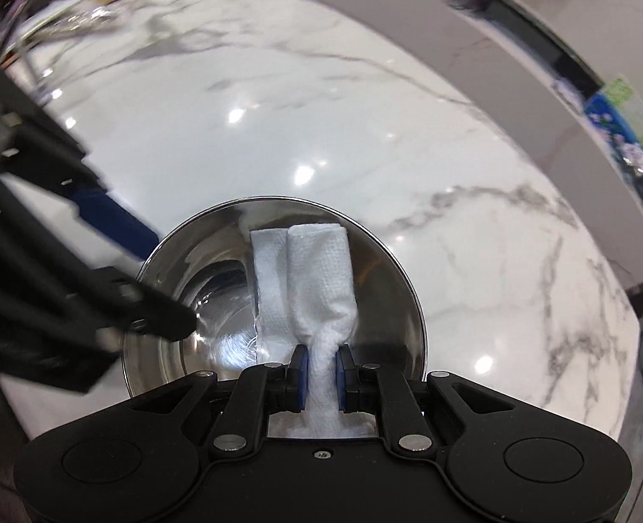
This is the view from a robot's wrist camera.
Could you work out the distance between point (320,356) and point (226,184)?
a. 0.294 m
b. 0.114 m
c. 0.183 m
c
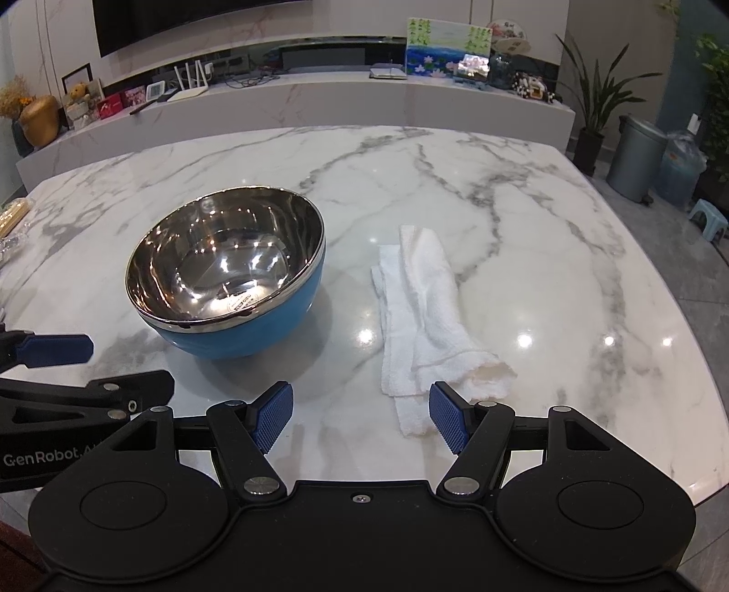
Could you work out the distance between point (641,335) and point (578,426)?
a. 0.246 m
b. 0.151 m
a
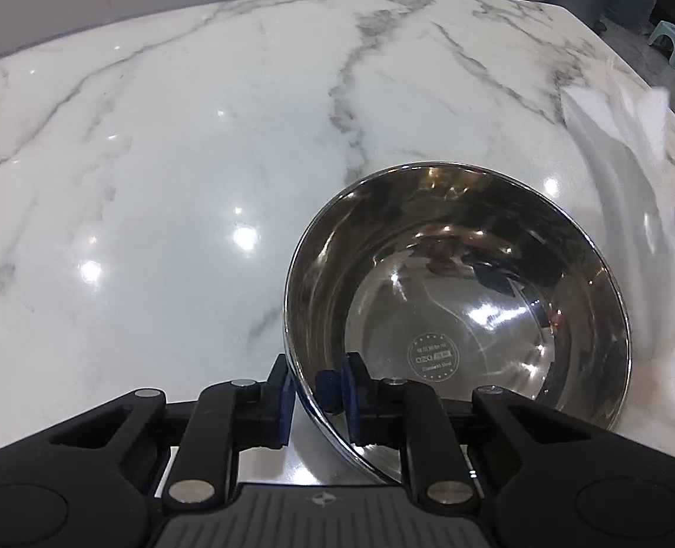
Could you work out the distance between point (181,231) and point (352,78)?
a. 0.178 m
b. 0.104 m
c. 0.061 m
a
